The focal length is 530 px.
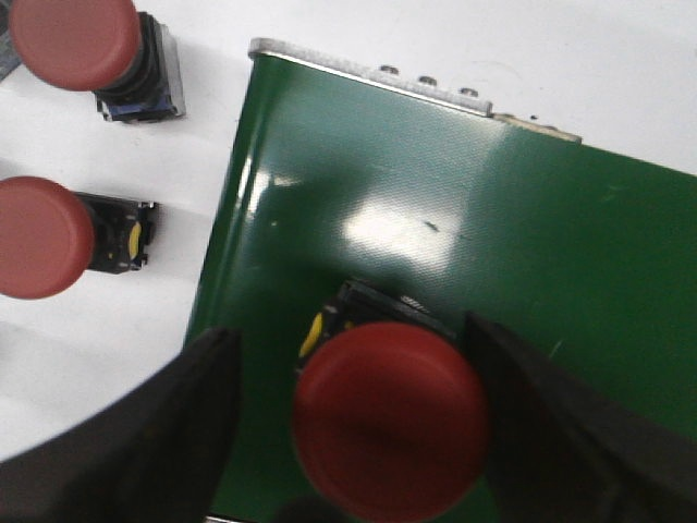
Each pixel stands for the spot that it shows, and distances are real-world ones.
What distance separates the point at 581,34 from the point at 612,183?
104 millimetres

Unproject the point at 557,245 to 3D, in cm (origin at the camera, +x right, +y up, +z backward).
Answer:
(7.0, -0.3, -18.1)

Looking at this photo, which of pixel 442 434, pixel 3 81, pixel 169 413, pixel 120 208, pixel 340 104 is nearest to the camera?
pixel 169 413

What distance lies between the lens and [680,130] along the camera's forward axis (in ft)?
0.828

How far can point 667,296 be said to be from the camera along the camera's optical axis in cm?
18.4

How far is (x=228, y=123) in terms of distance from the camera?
9.43 inches

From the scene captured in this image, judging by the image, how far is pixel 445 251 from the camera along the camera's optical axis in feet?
0.587

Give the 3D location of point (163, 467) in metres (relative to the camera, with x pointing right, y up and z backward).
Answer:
(-0.028, -0.035, -0.081)

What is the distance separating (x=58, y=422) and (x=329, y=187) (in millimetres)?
173

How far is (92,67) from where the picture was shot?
0.164 meters

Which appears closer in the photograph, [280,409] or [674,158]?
[280,409]

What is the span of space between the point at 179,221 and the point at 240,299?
0.081m

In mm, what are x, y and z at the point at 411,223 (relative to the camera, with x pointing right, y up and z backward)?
(21, 4, -178)

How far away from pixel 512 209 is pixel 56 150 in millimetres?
193

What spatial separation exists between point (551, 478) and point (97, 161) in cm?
22.0

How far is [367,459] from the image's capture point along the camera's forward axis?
0.105m

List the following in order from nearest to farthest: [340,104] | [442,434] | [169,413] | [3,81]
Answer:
[169,413] < [442,434] < [340,104] < [3,81]

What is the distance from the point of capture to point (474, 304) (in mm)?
180

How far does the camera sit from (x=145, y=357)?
24.3 centimetres

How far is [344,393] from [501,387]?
0.031m

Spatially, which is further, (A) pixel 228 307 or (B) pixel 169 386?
(A) pixel 228 307

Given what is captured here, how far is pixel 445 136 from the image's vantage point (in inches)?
6.94

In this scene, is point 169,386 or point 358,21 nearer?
point 169,386
